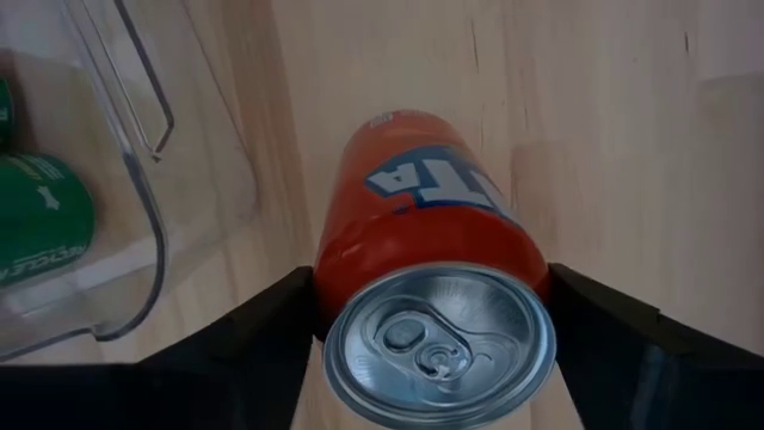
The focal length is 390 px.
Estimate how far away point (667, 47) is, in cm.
17.5
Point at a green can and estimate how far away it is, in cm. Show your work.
Position in the image: (45, 202)
Edges: (47, 155), (47, 270)
Span in pixels = 270 − 155 = 115 px
True span ≈ 5.7 cm
Distance = focal length × true span ÷ span in pixels = 390 × 5.7 ÷ 115 = 19.3 cm
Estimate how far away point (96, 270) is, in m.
0.216
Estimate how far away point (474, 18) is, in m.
0.178
